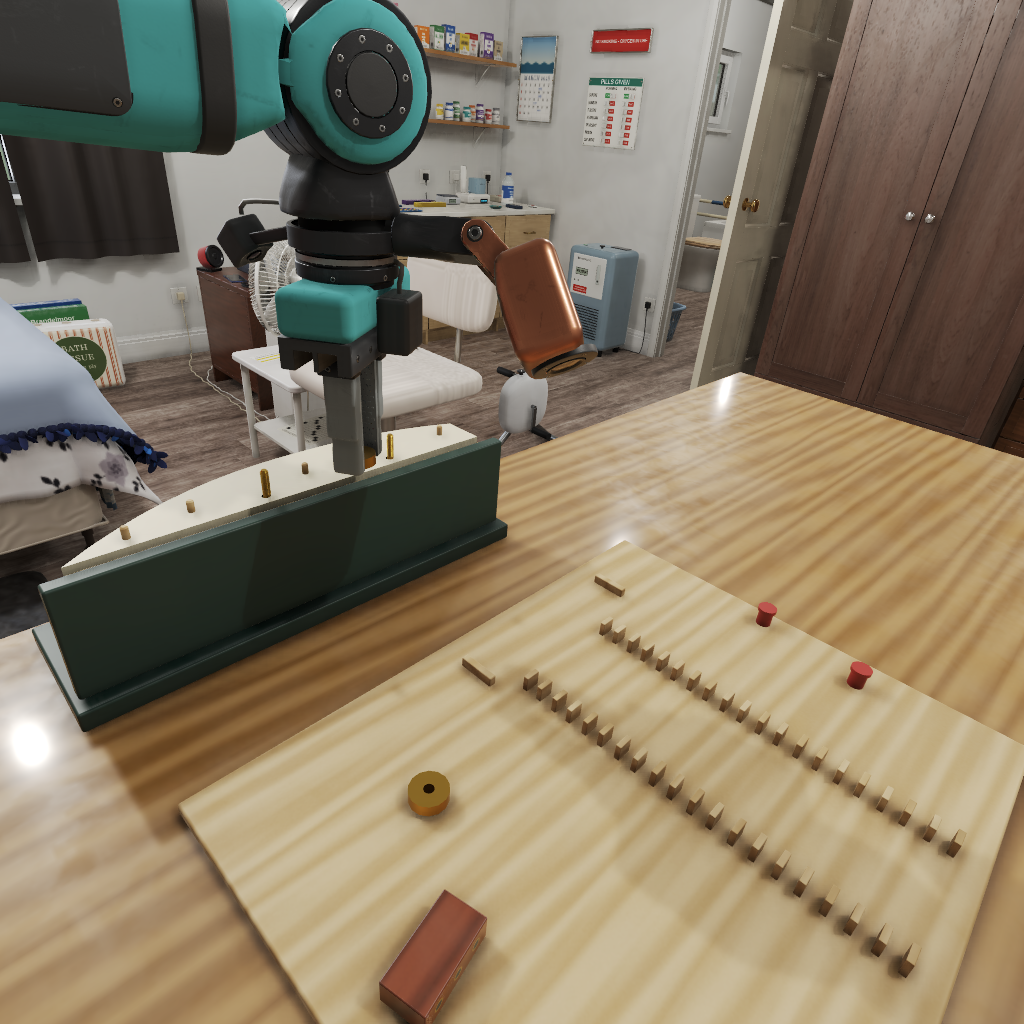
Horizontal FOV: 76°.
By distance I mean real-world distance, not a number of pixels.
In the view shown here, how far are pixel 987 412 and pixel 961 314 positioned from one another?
405 millimetres

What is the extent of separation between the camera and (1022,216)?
2.388 metres

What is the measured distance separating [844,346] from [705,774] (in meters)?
3.015

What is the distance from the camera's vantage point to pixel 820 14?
2.745 meters

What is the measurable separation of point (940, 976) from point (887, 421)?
0.889 meters

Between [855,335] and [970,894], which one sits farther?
[855,335]

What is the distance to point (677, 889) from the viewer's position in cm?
35.5

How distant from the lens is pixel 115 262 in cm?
331.2

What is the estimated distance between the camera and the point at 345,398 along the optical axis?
434mm

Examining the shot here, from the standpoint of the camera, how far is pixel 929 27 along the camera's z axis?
7.898 ft

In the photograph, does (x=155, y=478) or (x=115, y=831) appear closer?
(x=115, y=831)

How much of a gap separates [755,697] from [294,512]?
0.364m

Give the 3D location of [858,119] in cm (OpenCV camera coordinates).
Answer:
(139.4, -157.9, 264.8)

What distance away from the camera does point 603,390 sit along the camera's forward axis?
12.173 feet

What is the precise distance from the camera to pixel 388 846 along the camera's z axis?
364mm

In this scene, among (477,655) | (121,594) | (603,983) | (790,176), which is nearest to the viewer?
(603,983)

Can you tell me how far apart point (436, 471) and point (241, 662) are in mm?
215

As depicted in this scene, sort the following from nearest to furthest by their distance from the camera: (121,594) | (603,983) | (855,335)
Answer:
(603,983) < (121,594) < (855,335)

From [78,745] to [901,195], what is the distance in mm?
3196

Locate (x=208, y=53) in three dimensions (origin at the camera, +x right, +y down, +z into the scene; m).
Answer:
(-0.139, -0.209, 0.301)

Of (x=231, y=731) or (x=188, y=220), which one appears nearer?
(x=231, y=731)

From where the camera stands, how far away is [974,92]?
93.29 inches

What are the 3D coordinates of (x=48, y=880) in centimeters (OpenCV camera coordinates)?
(-24.1, 19.2, 34.2)
